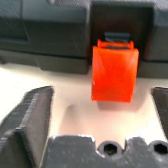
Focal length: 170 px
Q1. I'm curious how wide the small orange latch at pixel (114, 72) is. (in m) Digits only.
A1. 0.03

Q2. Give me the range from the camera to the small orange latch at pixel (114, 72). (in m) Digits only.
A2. 0.10

